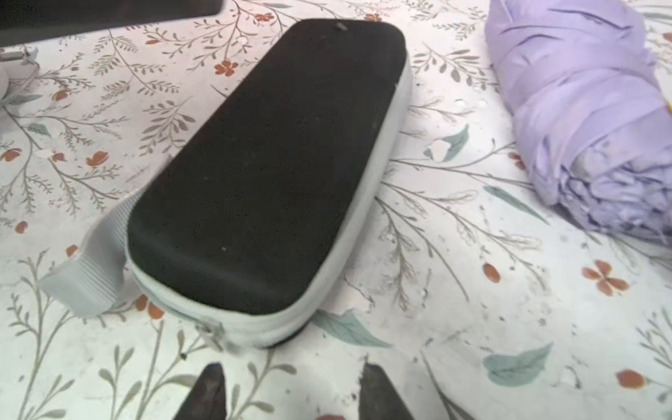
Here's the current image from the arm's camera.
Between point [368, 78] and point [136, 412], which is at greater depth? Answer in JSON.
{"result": "point [368, 78]"}
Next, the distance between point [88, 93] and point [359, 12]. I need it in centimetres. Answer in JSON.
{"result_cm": 21.8}
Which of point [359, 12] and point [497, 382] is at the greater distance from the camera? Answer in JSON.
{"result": "point [359, 12]"}
